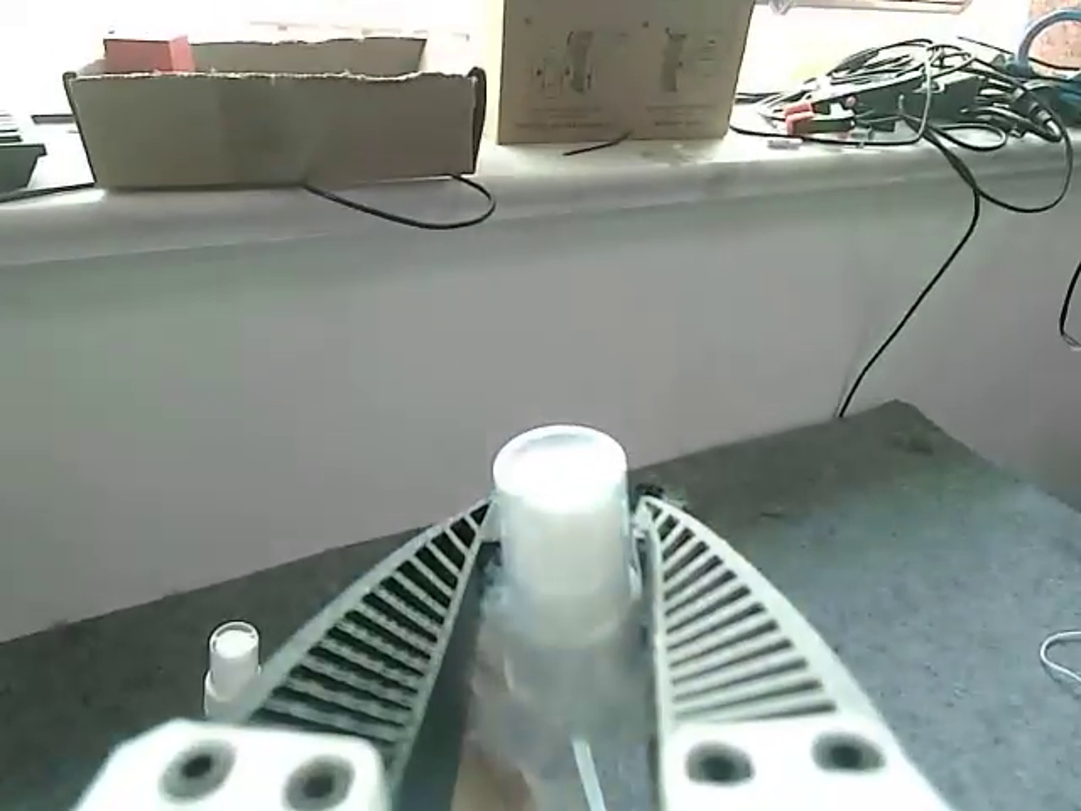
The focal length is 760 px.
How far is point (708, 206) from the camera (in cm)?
56.0
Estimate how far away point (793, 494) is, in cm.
64.5
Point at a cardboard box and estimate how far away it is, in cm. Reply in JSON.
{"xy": [335, 114], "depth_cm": 36.9}
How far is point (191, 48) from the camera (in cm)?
42.3
